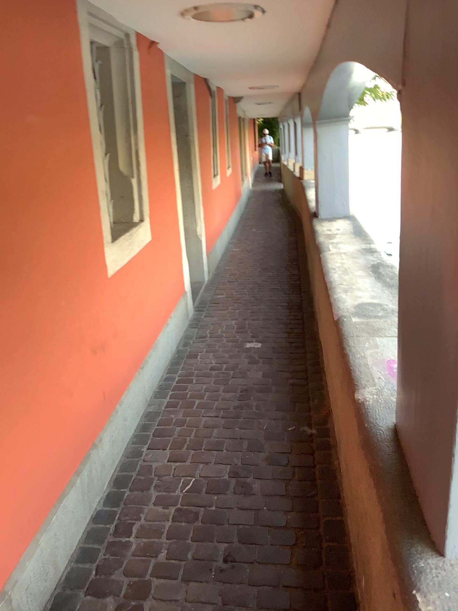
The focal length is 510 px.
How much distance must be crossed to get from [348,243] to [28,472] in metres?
2.62

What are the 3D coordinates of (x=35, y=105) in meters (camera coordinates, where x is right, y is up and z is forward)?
(-0.64, 0.65, 1.67)

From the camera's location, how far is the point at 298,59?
13.3 feet

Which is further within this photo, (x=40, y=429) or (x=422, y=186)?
(x=40, y=429)

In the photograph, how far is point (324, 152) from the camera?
4.65 metres

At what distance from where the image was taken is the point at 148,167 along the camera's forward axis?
316 cm

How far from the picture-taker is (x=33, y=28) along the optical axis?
1.66 metres

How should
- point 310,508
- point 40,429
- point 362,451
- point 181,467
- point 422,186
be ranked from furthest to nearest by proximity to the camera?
1. point 181,467
2. point 310,508
3. point 40,429
4. point 362,451
5. point 422,186

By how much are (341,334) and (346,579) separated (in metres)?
0.92

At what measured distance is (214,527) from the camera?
6.24 ft

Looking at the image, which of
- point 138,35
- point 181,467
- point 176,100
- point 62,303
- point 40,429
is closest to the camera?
point 40,429

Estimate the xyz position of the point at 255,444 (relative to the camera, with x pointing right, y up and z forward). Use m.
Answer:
(0.12, -0.67, 2.41)

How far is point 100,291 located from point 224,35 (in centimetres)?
178

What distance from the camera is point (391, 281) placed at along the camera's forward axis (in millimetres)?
2711

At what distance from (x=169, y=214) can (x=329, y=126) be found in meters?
1.87

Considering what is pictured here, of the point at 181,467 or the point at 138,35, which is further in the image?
the point at 138,35

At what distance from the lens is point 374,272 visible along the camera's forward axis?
290 centimetres

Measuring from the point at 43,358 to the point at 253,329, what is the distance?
7.51ft

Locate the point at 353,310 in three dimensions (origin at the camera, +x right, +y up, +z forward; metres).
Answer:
(0.56, -0.03, 2.33)

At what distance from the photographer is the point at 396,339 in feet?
4.84

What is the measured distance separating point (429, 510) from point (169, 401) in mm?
2008

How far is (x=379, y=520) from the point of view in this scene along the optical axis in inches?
45.2

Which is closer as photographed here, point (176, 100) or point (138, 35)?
point (138, 35)
